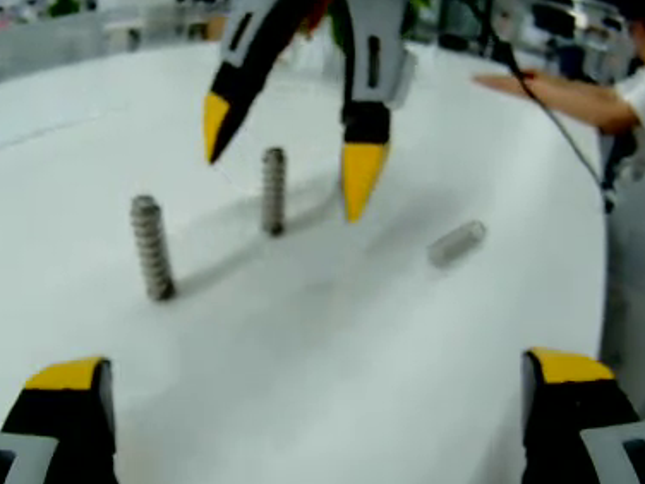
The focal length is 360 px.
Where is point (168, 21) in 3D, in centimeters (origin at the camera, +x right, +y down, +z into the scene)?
(-128.5, -179.4, 243.0)

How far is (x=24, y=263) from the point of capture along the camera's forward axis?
17.8 cm

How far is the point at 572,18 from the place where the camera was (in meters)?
3.243

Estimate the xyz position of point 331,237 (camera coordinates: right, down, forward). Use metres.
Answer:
(0.006, -0.003, 0.240)

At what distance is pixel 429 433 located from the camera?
134 mm

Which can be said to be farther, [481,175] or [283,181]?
[481,175]

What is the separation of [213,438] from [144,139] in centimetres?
32.3

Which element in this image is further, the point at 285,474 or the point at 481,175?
the point at 481,175

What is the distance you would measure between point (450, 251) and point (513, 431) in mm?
123

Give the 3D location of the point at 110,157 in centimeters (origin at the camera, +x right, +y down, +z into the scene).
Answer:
(-20.8, -7.7, 30.7)

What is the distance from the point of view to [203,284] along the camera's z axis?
0.193m

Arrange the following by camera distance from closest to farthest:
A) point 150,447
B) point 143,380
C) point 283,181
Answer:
point 150,447 → point 143,380 → point 283,181

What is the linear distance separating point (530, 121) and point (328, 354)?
635 mm

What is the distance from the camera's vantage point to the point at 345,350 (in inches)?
6.63

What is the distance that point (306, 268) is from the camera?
0.214 meters

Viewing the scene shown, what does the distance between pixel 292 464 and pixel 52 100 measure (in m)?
0.634

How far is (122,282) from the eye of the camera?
0.604 feet

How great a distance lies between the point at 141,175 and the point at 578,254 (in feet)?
1.217

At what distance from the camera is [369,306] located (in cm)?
19.3

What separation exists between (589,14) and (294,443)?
18.998 ft

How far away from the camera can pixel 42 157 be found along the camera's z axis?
0.293 metres

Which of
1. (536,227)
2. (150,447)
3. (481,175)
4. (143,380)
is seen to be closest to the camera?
(150,447)

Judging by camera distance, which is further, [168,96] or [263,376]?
[168,96]
